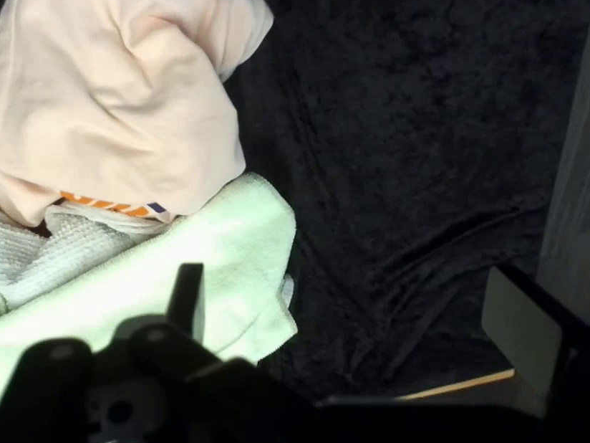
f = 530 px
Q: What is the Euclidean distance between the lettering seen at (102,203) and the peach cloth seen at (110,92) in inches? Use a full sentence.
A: The lettering seen at (102,203) and the peach cloth seen at (110,92) sit about 3.1 in from each other.
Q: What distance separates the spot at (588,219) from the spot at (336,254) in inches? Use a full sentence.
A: The spot at (588,219) and the spot at (336,254) sit about 58.1 in from each other.
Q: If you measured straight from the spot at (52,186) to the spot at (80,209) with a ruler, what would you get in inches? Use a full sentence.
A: The spot at (52,186) and the spot at (80,209) sit about 1.3 in from each other.
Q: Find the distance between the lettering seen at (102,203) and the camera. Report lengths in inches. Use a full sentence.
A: From the lens, the lettering seen at (102,203) is about 14.3 in away.
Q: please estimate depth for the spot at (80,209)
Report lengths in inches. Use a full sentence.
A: Measured from the camera, the spot at (80,209) is 14.8 in away.
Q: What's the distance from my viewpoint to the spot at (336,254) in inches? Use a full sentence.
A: The spot at (336,254) lies at roughly 21.0 in from the camera.
